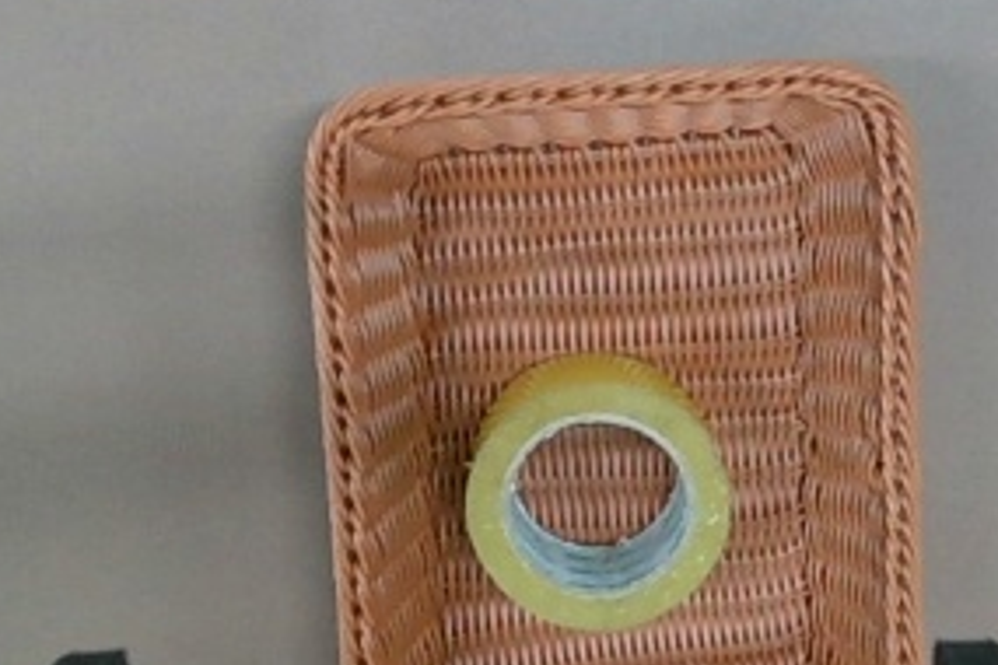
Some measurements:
| estimated width of the tape at 597,589 | 11 cm |
| the basket at 712,222 camera distance | 60 cm |
| 3D distance between the basket at 712,222 and the tape at 597,589 | 17 cm |
